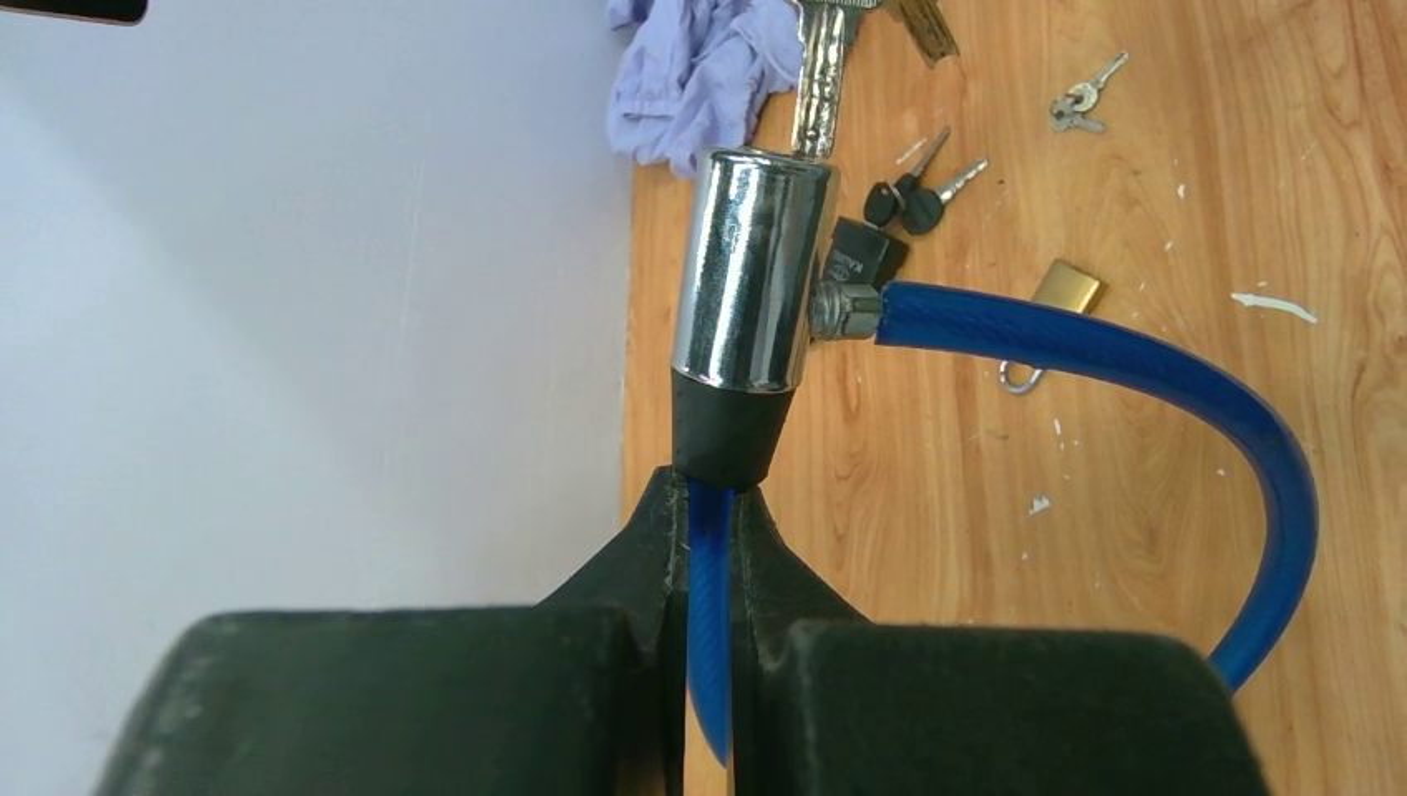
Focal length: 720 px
Query: If the two were slid sideways, each keeping its distance from the camera, until they overlapped in the picture, which of the black-headed key at x=925, y=203 or the chrome cylinder at x=764, y=191 would be partly hidden?
A: the black-headed key B: the chrome cylinder
Result: A
Query: Judging sizes from this photo as if everything were the same distance away, would you overestimate or underestimate the size of the chrome cylinder at x=764, y=191 relative to the black-headed key at x=925, y=203?
A: overestimate B: underestimate
Result: A
